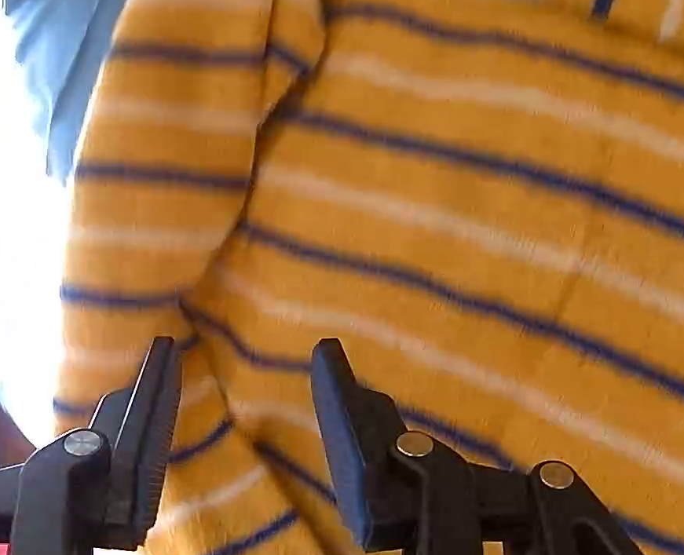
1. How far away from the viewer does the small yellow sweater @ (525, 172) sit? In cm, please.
13.2 centimetres.
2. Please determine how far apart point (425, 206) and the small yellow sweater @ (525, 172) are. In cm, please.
3.3 centimetres.
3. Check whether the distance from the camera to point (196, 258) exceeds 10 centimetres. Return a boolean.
True
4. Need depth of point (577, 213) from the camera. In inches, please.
5.0 inches.
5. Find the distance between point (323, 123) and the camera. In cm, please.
16.3 centimetres.
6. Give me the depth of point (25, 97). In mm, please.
255 millimetres.
